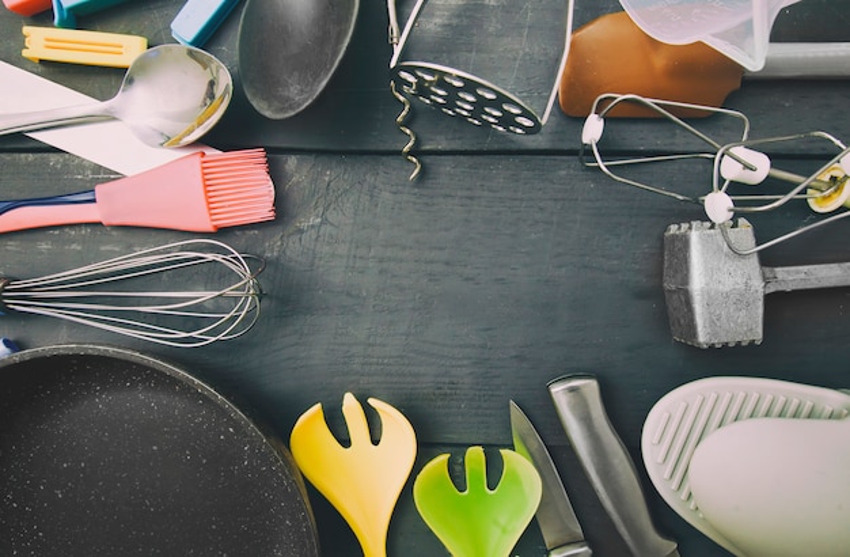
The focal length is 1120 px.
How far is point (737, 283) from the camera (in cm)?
59.2
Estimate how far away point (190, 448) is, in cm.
63.8
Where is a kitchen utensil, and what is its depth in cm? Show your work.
Position in the image: (82, 46)
Endpoints: (26, 42), (144, 50)
Span in the image = sqrt((144 - 26)^2 + (50 - 42)^2) = 118 px
True span: about 6.6 cm
Depth = focal length * true span / span in the image = 1120 * 6.6 / 118 = 62.6 cm
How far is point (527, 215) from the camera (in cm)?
63.4
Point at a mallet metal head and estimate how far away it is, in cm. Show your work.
Position in the image: (713, 284)
Endpoints: (698, 222), (727, 344)
Span in the image = sqrt((727 - 698)^2 + (344 - 222)^2) = 125 px
True span: about 6.7 cm
Depth = focal length * true span / span in the image = 1120 * 6.7 / 125 = 60.0 cm
